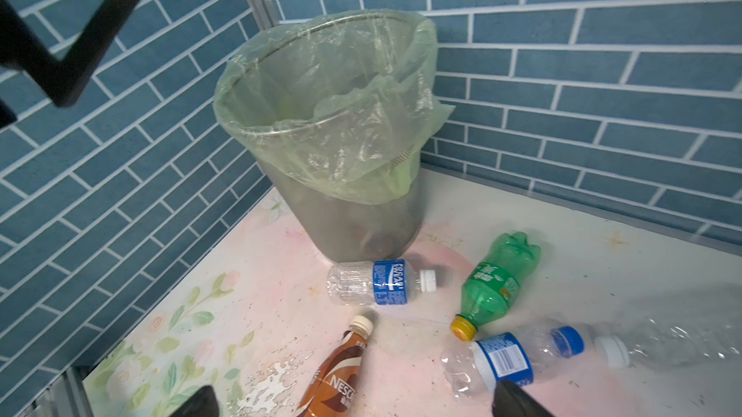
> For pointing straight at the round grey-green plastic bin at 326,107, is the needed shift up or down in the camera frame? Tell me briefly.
Up, in the image.
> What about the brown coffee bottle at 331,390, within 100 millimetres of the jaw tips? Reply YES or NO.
NO
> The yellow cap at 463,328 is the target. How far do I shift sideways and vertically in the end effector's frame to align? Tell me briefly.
Go 144 millimetres right and 168 millimetres down.
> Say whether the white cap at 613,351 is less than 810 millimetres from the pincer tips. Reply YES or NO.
YES
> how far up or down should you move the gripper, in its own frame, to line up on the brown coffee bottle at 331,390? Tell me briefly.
Shift 222 millimetres down.
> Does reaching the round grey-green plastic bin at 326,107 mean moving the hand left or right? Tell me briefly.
Left, as far as I can tell.
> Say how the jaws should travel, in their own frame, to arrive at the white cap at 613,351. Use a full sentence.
The gripper should go 294 millimetres right, 158 millimetres down and 159 millimetres forward.
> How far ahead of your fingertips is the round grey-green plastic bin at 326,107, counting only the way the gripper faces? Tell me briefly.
It's 219 millimetres.
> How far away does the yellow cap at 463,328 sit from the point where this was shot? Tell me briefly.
The yellow cap at 463,328 sits about 354 millimetres away.
